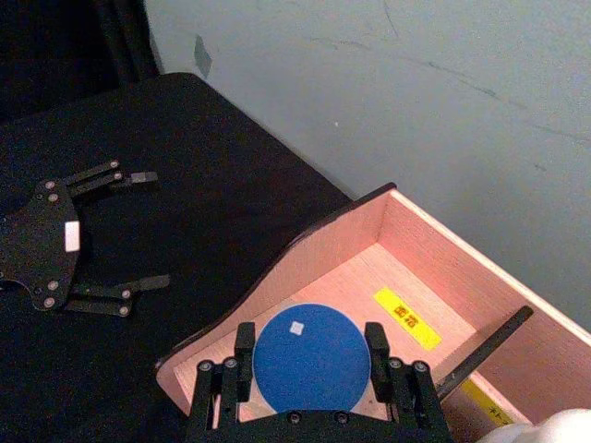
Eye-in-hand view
The picture puts the spot at pixel x=75, y=188 at a depth of 9.7 in.
The segment joining the spot at pixel x=528, y=312 and the lid at x=311, y=354 has a length of 4.7 in.
In the real scene, the spot at pixel x=75, y=188 and the spot at pixel x=30, y=394 are separated by 7.0 in, point to point.
As far as I can tell, the spot at pixel x=30, y=394 is 11.4 in from the camera.
